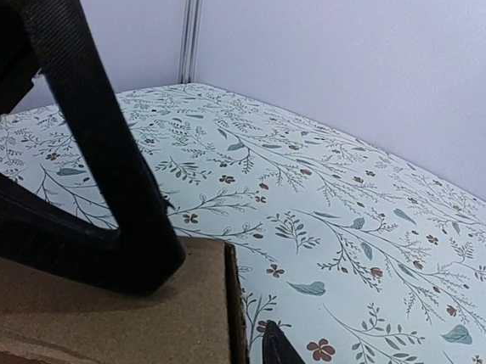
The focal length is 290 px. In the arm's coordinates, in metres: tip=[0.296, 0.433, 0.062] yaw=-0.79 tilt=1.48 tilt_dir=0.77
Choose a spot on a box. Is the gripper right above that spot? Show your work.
Box: at (24, 327)
Where the gripper would land: (218, 334)
Error right in the image ≈ -0.046 m
Error up in the image ≈ -0.028 m, after correcting for the viewing angle (in raw pixels, the point is above the landing spot)
Image right, in the arm's axes = (cos(yaw), sin(yaw)) = (cos(-0.79), sin(-0.79)) = (0.704, -0.710)
Image up, in the arm's axes = (-sin(yaw), cos(yaw)) = (0.710, 0.704)
Move = error right × image right + error up × image up = -0.046 × (0.704, -0.710) + (-0.028) × (0.710, 0.704) = (-0.052, 0.013) m
Target = tip + move = (0.296, 0.433) + (-0.052, 0.013) = (0.244, 0.446) m
Distance to move = √((-0.052)² + 0.013²) = 0.054 m
Lined up (within 0.02 m)? 0.054 ≥ 0.02, so no
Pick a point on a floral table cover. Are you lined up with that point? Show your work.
Floral table cover: at (360, 247)
Where the gripper would land: (218, 334)
Error right in the image ≈ 0.133 m
Error up in the image ≈ 0.116 m
Image right, in the arm's axes = (cos(yaw), sin(yaw)) = (cos(-0.79), sin(-0.79)) = (0.704, -0.710)
Image up, in the arm's axes = (-sin(yaw), cos(yaw)) = (0.710, 0.704)
Move = error right × image right + error up × image up = 0.133 × (0.704, -0.710) + 0.116 × (0.710, 0.704) = (0.176, -0.013) m
Target = tip + move = (0.296, 0.433) + (0.176, -0.013) = (0.472, 0.420) m
Distance to move = √(0.176² + (-0.013)²) = 0.176 m
Lined up (within 0.02 m)? 0.176 ≥ 0.02, so no
